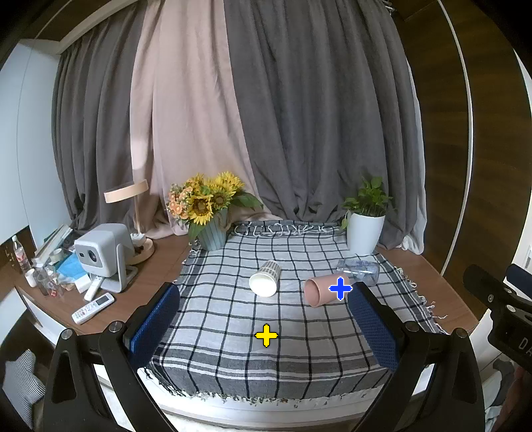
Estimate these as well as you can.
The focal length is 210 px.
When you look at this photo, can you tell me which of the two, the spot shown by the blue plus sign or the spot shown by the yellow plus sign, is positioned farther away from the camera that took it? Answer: the spot shown by the blue plus sign
